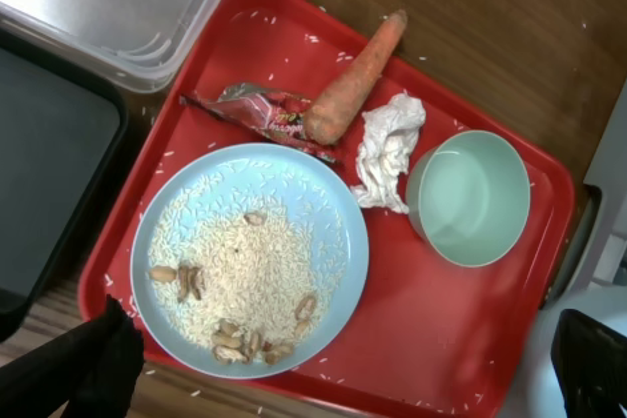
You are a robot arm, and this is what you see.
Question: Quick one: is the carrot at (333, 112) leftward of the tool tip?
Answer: Yes.

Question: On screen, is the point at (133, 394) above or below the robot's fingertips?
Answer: In the image, the point at (133, 394) is below the robot's fingertips.

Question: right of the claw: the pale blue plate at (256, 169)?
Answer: No.

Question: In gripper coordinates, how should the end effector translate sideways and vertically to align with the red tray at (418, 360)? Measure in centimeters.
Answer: The sideways and vertical offset from the gripper's axis to the red tray at (418, 360) is 6.9 centimeters to the right and 26.6 centimeters down.

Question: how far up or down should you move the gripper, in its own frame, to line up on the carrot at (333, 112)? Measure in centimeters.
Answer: For the arm to point straight at the carrot at (333, 112), its up/down shift in gripper coordinates is 2.9 centimeters down.

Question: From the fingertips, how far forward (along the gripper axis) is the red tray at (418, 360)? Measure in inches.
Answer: The red tray at (418, 360) is 8.9 inches ahead.

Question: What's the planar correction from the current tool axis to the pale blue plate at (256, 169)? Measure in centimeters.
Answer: Move 7.2 centimeters to the left and 7.2 centimeters down.

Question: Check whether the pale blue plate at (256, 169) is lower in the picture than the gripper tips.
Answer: No.

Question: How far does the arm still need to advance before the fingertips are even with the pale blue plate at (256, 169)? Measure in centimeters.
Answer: Something like 24.1 centimeters.

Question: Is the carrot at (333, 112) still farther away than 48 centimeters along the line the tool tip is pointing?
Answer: No.

